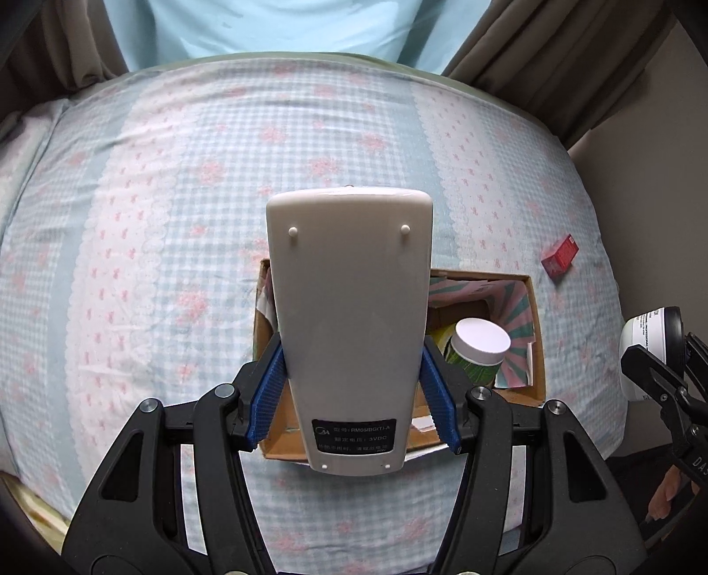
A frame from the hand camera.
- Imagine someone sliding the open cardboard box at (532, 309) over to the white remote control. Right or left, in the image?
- left
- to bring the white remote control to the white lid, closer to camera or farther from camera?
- farther
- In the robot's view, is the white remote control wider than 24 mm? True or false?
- true
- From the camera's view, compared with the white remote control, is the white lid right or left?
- right
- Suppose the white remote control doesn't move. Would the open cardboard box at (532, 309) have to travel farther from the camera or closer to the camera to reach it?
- closer
